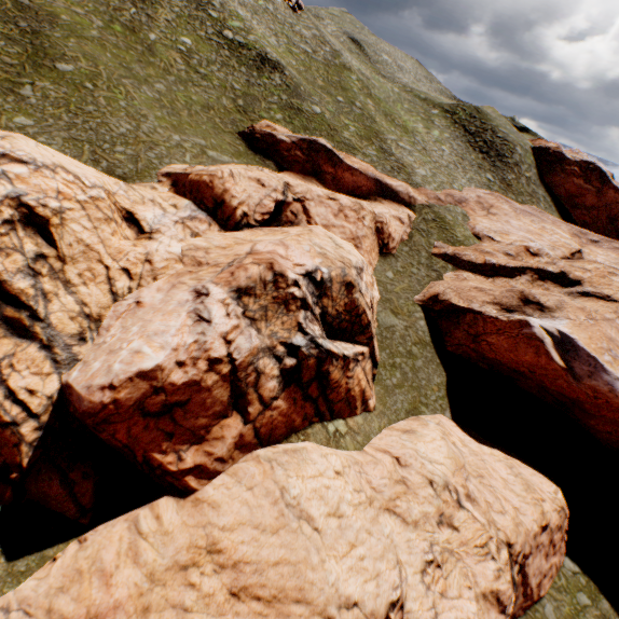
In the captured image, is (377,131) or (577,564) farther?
(377,131)

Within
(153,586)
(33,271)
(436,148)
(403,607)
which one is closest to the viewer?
(153,586)

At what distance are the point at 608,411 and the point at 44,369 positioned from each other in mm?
30606

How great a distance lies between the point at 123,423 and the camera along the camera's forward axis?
12430mm

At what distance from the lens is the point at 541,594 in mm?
17471

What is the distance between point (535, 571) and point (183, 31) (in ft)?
169

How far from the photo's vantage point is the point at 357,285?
19033mm

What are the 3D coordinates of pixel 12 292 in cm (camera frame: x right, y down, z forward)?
(-1078, -61, 1275)

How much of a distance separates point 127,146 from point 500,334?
93.0 ft

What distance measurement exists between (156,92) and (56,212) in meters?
20.5

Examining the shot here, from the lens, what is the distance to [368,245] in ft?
90.0

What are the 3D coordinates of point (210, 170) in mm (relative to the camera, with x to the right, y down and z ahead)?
(-6557, -9247, 23062)

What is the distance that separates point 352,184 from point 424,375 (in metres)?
18.5

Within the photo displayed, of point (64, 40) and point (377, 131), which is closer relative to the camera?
point (64, 40)

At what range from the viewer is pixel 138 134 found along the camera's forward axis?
24956 millimetres

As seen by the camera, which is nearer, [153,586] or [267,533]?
[153,586]

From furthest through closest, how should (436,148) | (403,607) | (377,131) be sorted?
(436,148)
(377,131)
(403,607)

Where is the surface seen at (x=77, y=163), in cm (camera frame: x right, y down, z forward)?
(-1162, -732, 1745)

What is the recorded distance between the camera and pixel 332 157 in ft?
102

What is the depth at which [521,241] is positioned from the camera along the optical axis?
1390 inches

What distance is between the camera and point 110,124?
79.8 feet

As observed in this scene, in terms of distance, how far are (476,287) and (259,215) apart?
1746cm

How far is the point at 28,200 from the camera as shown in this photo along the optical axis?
1376 cm
